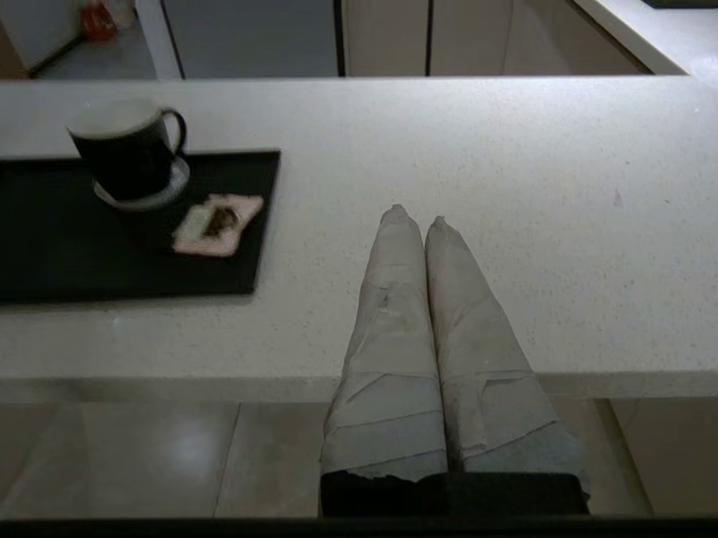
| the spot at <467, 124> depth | 66.3 cm |
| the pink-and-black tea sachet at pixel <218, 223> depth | 51.1 cm |
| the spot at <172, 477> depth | 120.0 cm |
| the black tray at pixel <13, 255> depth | 49.2 cm |
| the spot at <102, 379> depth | 39.0 cm |
